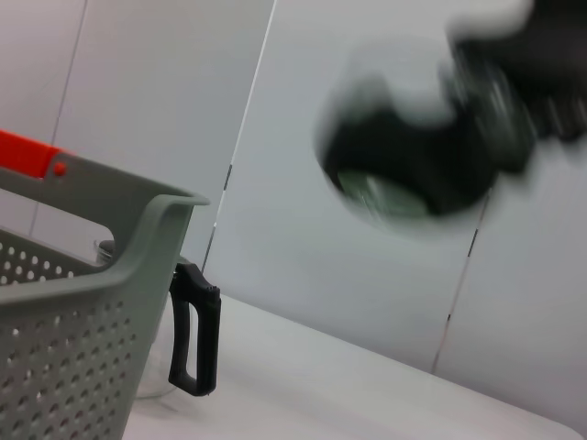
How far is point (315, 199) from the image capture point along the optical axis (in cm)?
86.0

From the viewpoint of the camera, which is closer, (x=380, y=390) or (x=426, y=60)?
(x=380, y=390)

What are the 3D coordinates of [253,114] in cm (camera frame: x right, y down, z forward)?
(-5.4, -17.4, 88.4)

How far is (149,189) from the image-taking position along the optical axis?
0.34 metres

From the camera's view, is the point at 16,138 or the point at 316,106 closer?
the point at 16,138

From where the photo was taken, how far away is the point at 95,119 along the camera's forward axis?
1.906ft

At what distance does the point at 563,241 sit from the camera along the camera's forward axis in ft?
2.51

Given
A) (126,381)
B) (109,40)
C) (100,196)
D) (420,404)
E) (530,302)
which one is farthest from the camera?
(530,302)

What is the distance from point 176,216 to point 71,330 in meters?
0.07

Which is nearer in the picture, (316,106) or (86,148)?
(86,148)

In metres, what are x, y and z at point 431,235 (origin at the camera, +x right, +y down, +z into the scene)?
(0.209, 0.017, 0.815)

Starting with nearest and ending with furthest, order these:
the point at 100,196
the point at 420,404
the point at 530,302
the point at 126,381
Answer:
the point at 126,381
the point at 100,196
the point at 420,404
the point at 530,302

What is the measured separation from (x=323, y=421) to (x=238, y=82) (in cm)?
51.7

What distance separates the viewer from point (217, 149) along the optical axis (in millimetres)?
846

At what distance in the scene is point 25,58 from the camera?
1.577ft

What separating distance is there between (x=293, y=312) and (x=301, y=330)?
57mm

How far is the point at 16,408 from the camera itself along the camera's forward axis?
0.21 meters

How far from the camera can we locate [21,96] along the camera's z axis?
48.8 cm

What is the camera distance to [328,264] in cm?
85.4

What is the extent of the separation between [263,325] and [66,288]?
23.25 inches

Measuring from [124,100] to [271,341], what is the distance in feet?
1.15

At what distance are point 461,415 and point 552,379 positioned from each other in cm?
18.7

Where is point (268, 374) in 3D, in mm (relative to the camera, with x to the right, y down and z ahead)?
(-21, 166, 616)
